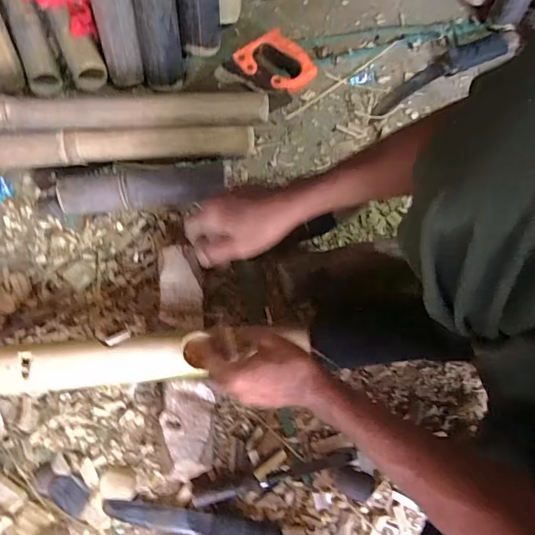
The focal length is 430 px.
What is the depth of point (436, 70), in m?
0.735
